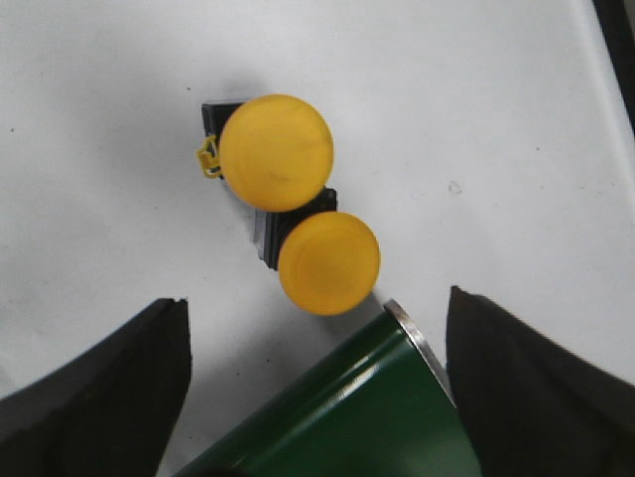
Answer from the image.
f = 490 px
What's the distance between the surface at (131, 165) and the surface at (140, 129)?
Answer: 1.6 cm.
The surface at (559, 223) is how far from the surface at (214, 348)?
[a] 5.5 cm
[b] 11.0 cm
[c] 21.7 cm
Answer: c
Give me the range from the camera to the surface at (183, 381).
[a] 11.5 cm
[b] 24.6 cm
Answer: a
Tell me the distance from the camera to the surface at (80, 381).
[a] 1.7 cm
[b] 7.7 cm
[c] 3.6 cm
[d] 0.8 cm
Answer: b
